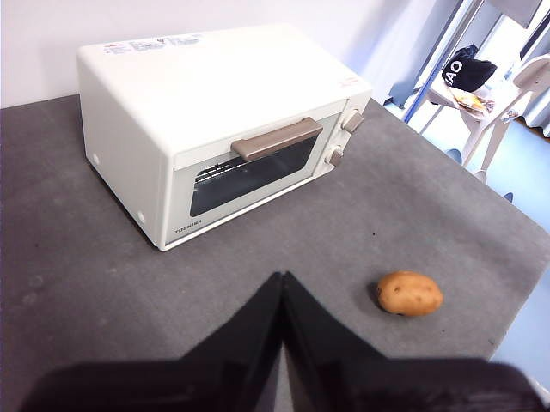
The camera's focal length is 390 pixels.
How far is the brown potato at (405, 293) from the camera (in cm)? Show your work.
Actual size ≈ 9.5 cm
Opposite edges: (376, 293), (443, 293)
Size in the image = 443 - 376 = 67 px
Depth = focal length * actual size / size in the image = 390 * 9.5 / 67 = 55.3 cm
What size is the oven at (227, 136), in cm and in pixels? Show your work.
Actual size ≈ 41.0 cm
Opposite edges: (85, 152), (359, 122)
Size in the image = sqrt((359 - 85)^2 + (152 - 122)^2) = 276 px
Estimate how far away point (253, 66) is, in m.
0.536
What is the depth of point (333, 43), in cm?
115.1
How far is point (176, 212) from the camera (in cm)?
47.4
